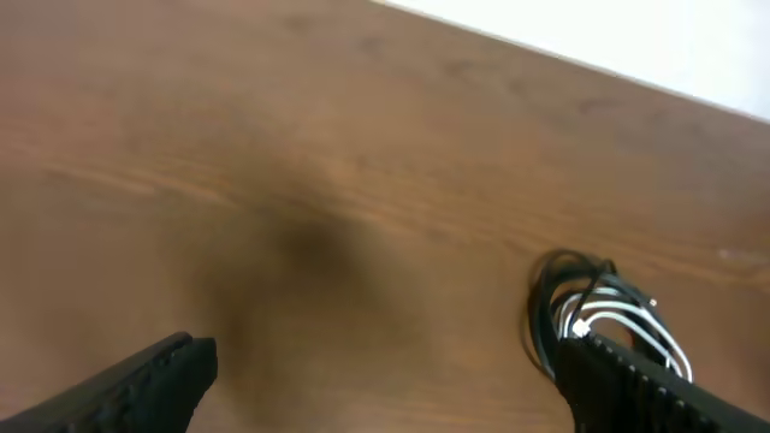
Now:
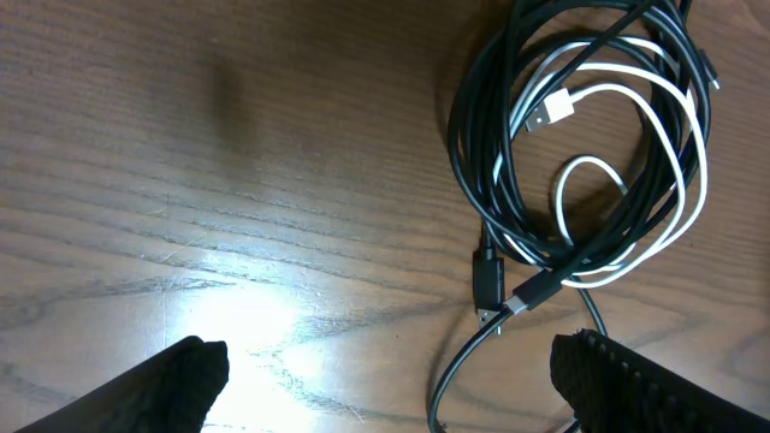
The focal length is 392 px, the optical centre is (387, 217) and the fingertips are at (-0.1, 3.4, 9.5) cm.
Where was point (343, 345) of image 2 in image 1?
out of view
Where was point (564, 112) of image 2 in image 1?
[585, 330]
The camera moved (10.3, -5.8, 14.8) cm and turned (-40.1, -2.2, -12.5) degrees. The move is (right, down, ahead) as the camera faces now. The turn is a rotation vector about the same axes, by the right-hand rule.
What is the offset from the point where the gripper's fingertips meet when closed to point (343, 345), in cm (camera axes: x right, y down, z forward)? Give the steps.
Match in image 1: out of view, so can't triangulate
Depth by eye ≈ 19.5 cm
Right of the camera = (x - centre x) * depth / focal length = (343 - 387) * 19.5 / 392 = -2.2 cm
Down from the camera = (y - centre y) * depth / focal length = (345 - 217) * 19.5 / 392 = 6.4 cm
Offset = (right, down, depth) - fingertips = (-2.2, 6.4, 19.5) - (-0.1, 3.4, 9.5) = (-2.1, 3.0, 10.0) cm
If I closed now, would that point be between the fingertips? no
